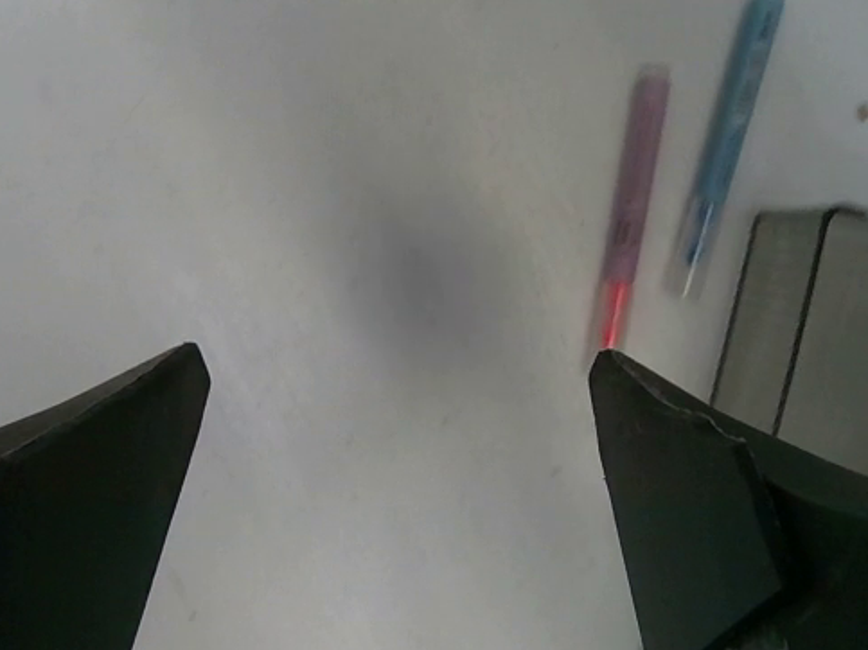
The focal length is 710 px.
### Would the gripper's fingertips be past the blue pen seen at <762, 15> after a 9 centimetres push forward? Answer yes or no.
no

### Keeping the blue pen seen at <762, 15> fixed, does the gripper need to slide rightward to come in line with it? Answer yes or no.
yes

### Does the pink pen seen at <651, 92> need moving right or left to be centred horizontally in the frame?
left

